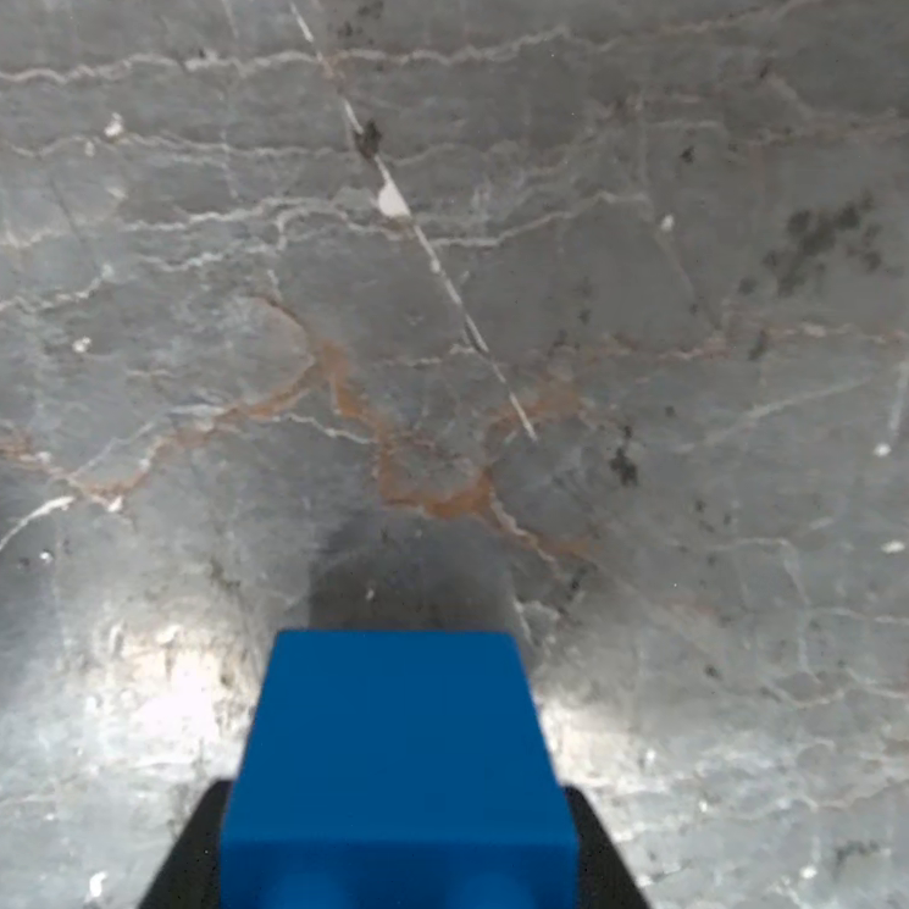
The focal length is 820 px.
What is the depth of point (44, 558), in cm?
11.3
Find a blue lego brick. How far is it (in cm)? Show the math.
Position in the image: (400, 829)
Edge pixels: (220, 858), (576, 858)
Size in pixels = 576 − 220 = 356 px
Actual size ≈ 3.1 cm
Distance from the camera = focal length × actual size ÷ size in pixels = 820 × 3.1 ÷ 356 = 7.1 cm
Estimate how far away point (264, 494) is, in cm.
11.2
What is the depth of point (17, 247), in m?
0.107
